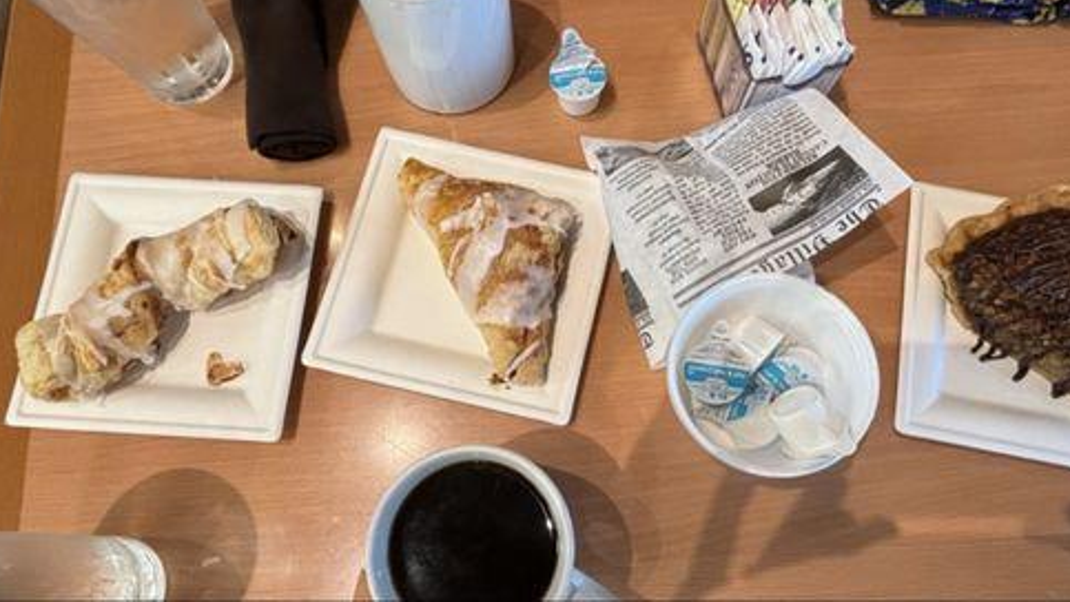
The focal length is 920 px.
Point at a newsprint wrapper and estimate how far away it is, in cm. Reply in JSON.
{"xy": [734, 202], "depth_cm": 52.9}
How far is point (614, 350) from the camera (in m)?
0.529
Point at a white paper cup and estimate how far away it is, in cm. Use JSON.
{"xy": [800, 328], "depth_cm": 49.7}
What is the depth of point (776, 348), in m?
0.487
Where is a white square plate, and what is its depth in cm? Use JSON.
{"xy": [202, 335], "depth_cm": 51.7}
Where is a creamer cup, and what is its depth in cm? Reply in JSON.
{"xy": [577, 76], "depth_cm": 56.4}
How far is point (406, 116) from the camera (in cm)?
58.0
